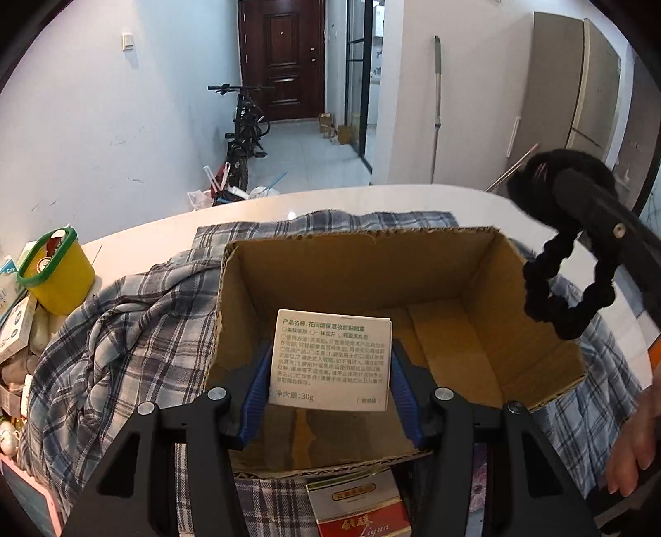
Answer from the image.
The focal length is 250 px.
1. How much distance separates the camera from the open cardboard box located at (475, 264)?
Depth: 7.6 inches.
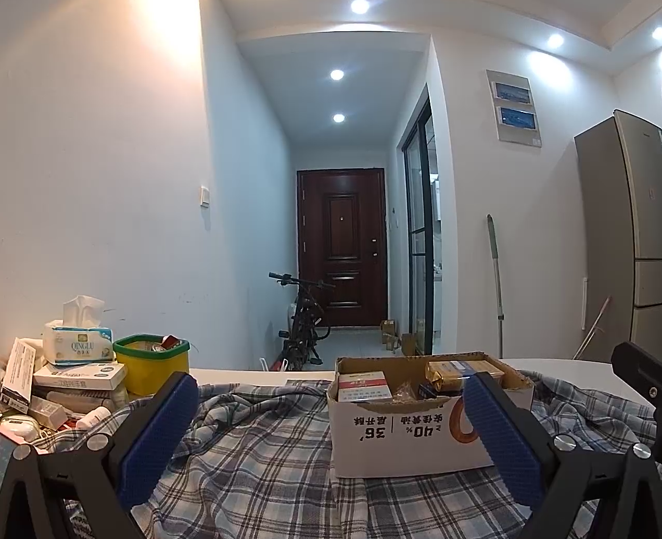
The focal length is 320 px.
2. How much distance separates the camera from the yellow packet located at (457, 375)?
Depth: 12.7 inches.
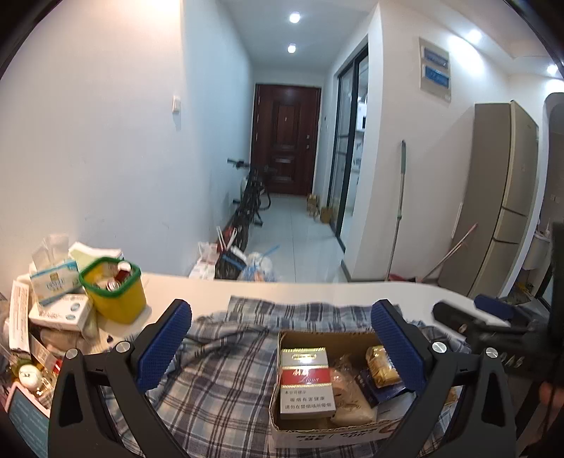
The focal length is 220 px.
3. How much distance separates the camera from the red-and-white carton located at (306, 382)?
Depth: 7.5 inches.
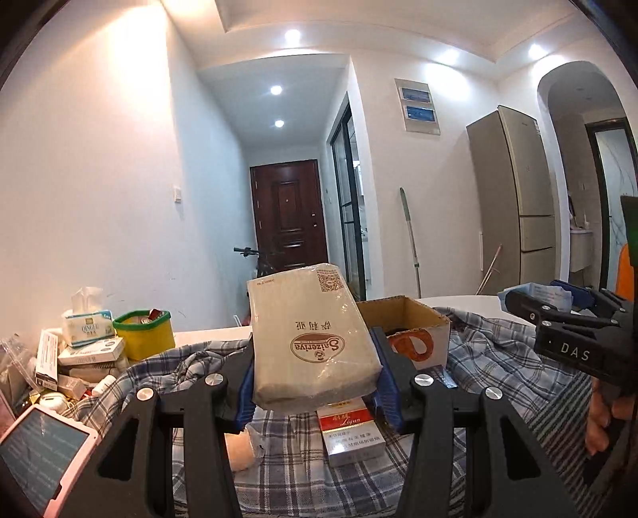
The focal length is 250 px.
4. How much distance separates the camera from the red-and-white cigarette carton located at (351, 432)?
Depth: 8.0 inches.
